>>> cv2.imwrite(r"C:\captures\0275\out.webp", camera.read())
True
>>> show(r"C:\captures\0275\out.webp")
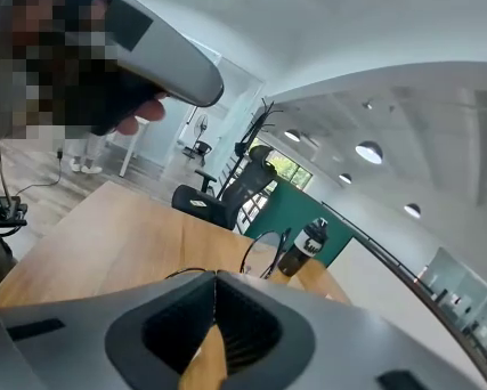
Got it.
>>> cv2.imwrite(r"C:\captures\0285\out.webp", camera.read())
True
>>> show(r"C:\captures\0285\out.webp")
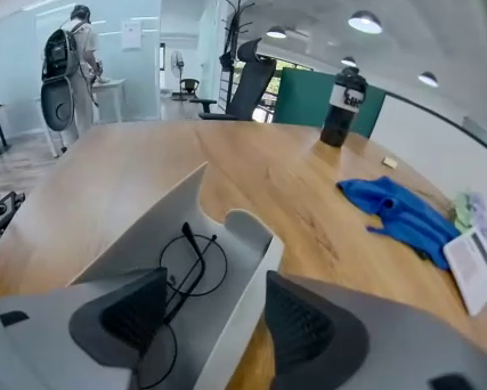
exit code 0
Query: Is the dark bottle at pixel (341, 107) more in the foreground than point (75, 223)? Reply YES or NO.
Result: NO
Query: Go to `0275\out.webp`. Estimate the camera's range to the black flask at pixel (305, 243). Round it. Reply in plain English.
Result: Approximately 0.5 m.
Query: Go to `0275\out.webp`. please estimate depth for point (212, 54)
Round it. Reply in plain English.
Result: The depth is 2.5 m.
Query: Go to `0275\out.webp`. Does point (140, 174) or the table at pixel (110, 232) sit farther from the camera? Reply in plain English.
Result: It would be point (140, 174).
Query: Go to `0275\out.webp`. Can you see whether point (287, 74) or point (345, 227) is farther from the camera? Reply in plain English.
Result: Point (287, 74) sits farther back.
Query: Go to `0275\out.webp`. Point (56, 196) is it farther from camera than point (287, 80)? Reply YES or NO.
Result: NO
